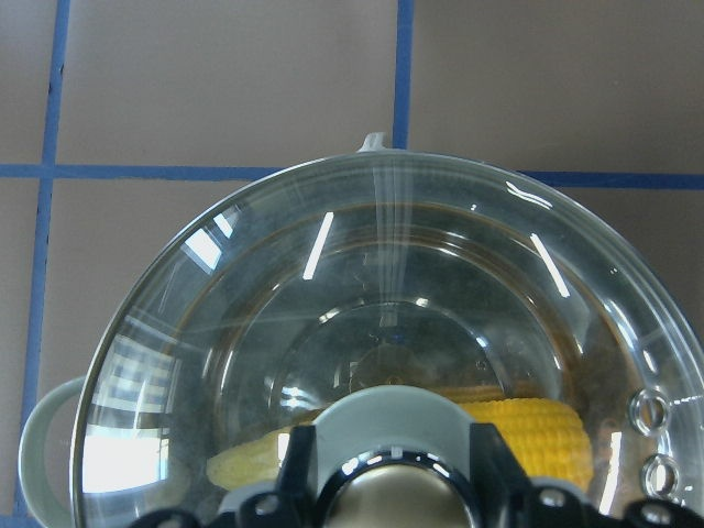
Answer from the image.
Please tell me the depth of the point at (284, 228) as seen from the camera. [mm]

From the lens, the point at (284, 228) is about 226 mm away.

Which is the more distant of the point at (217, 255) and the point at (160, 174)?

Comparing the point at (217, 255) with the point at (160, 174), the object at greater depth is the point at (160, 174).

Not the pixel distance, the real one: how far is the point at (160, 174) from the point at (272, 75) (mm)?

The segment joining the point at (160, 174) and the point at (272, 75) has a length of 101 mm.

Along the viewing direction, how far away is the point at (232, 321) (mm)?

The camera sees the point at (232, 321) at a depth of 240 mm.

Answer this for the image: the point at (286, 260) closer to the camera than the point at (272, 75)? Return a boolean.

true

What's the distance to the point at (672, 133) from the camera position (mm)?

As far as I can tell, the point at (672, 133) is 321 mm from the camera.

